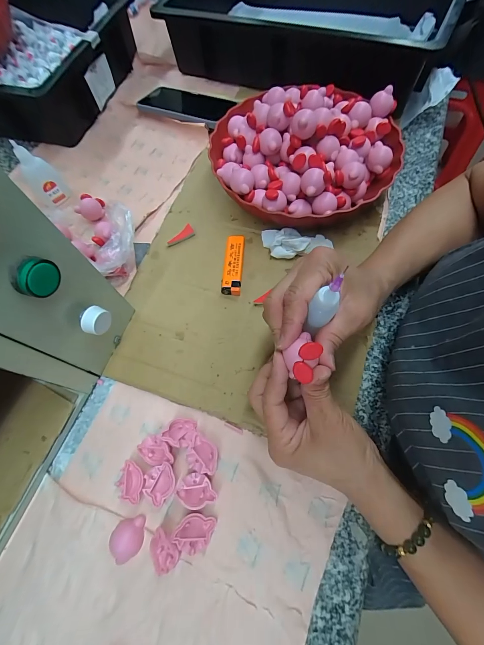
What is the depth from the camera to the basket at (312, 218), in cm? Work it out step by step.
Edge pixels: (208, 142), (393, 182)
Real size parallel to the image plane ≈ 24.8 cm
Apparent size = √((393 - 208)² + (182 - 142)²) = 189 px
Focal length ≈ 290 px
Depth = focal length × real size / apparent size = 290 × 24.8 / 189 = 38.1 cm
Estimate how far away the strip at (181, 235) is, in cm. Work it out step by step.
Edge pixels: (168, 246), (191, 225)
Real size parallel to the image plane ≈ 4.0 cm
Apparent size = √((191 - 168)² + (246 - 225)²) = 31 px
Depth = focal length × real size / apparent size = 290 × 4.0 / 31 = 37.4 cm
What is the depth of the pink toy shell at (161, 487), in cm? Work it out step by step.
Edge pixels: (159, 465), (159, 506)
Real size parallel to the image plane ≈ 3.9 cm
Apparent size = 506 - 465 = 41 px
Depth = focal length × real size / apparent size = 290 × 3.9 / 41 = 27.6 cm
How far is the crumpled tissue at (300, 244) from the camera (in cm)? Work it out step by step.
Edge pixels: (263, 247), (330, 240)
Real size parallel to the image plane ≈ 8.4 cm
Apparent size = √((330 - 263)² + (247 - 240)²) = 67 px
Depth = focal length × real size / apparent size = 290 × 8.4 / 67 = 36.4 cm
